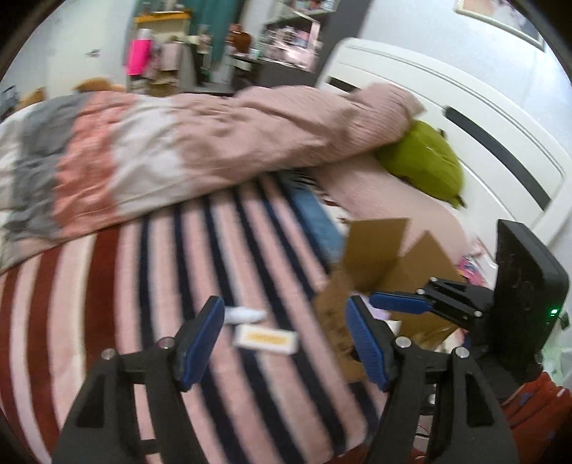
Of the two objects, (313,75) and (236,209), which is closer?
(236,209)

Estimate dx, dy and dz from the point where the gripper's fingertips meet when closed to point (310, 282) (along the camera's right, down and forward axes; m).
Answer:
(0.046, 0.040, 0.263)

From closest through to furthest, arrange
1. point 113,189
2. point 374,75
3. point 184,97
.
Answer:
point 113,189 < point 184,97 < point 374,75

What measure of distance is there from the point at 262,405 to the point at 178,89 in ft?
8.06

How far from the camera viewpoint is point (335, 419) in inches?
9.12

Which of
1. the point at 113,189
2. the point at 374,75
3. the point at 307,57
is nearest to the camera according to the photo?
the point at 113,189

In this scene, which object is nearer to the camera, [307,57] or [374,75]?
[374,75]

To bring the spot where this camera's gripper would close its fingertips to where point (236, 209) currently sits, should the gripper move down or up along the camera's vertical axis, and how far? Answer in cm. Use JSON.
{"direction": "up", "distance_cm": 10.6}

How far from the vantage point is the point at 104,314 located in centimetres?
23.8

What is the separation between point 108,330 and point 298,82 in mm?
1498

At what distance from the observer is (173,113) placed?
0.41 meters

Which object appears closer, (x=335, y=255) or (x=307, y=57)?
(x=335, y=255)

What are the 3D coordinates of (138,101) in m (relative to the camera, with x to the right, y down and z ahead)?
(-0.407, -0.387, 0.412)

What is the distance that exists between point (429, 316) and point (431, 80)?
0.92m

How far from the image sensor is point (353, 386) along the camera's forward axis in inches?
10.75

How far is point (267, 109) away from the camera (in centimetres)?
45.7

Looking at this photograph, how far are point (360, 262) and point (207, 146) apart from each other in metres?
0.36

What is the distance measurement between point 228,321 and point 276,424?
0.550 feet

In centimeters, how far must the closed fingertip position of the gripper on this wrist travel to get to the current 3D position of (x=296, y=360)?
21.3

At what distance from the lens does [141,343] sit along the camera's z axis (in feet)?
0.78

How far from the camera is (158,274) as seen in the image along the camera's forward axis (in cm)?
32.0

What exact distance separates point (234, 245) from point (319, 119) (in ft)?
1.09

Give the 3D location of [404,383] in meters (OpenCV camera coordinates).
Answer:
(0.040, 0.048, 0.054)

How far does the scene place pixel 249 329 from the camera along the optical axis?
29.5 centimetres

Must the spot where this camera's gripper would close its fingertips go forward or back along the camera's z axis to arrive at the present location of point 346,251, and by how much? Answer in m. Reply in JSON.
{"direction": "forward", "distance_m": 0.151}

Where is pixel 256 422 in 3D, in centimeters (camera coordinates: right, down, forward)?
(-3.8, 23.7, 21.3)

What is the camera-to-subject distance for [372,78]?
820 mm
